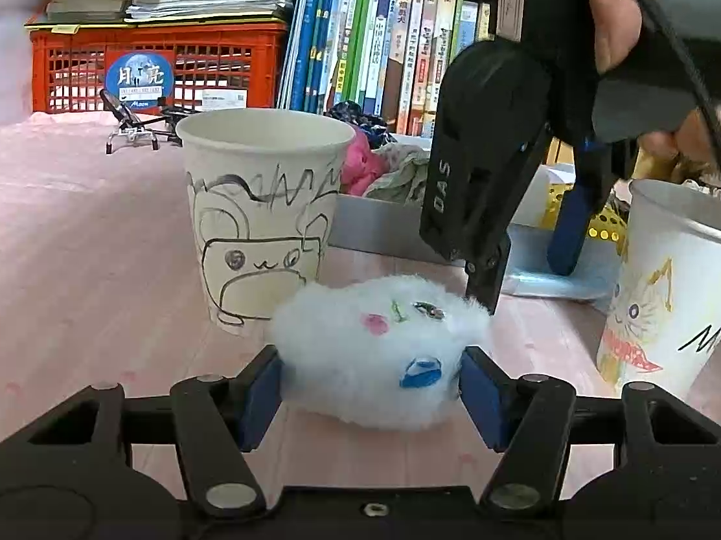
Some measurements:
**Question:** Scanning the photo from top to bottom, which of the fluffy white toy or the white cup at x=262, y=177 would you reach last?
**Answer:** the fluffy white toy

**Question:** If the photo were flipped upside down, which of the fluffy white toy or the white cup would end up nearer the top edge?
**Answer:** the fluffy white toy

